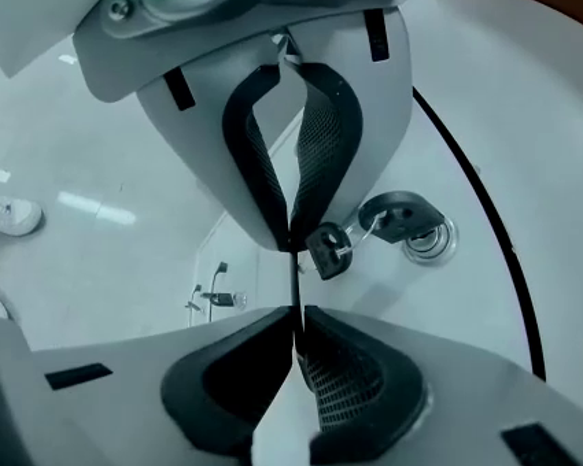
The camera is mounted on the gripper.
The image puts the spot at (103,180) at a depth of 53.9cm.
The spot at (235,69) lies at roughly 6.4cm from the camera.
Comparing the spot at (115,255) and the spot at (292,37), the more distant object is the spot at (115,255).
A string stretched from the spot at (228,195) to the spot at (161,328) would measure 59.9cm.
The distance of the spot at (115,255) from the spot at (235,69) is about 68.5cm.
